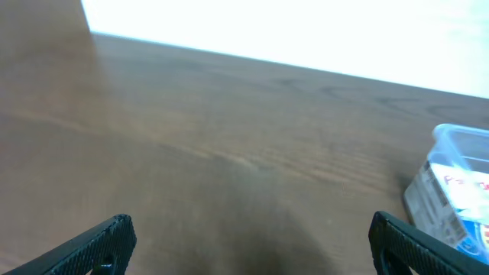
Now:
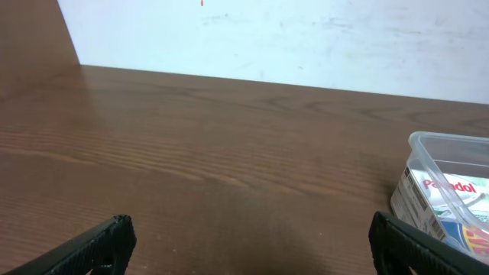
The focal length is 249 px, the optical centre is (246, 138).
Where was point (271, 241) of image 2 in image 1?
[278, 225]
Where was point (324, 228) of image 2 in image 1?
[333, 216]
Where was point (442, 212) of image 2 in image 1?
[461, 210]
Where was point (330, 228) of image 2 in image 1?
[339, 217]
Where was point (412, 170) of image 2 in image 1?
[432, 164]
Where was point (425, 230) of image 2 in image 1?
[441, 227]
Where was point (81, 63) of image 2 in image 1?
[91, 30]
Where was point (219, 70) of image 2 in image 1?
[233, 47]
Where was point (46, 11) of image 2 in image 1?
out of view
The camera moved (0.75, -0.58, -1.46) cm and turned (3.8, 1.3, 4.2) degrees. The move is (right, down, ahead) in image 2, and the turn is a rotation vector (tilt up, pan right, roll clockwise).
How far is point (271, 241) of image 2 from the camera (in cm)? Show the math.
Match in image 1: (278, 225)
Lens distortion: small
With the camera's turn undone = (278, 225) rotated by (-3.8, -1.3, -4.2) degrees = (280, 241)
Parallax in x = 280 - 271 = 9 px, too small to triangulate
Estimated depth ~ 26.7 cm
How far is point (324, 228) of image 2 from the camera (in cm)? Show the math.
Match in image 1: (333, 216)
Lens distortion: small
With the camera's turn undone = (333, 216) rotated by (-3.8, -1.3, -4.2) degrees = (335, 227)
Parallax in x = 335 - 324 = 11 px
Pixels from centre = 335 - 246 = 89 px
Depth = (focal length * move right - pixels from centre * move ahead) / parallax = (249 * 0.75 - 89 * (-1.46)) / 11 = (186.75 - (-129.94)) / 11 = 316.69 / 11 = 28.8 cm
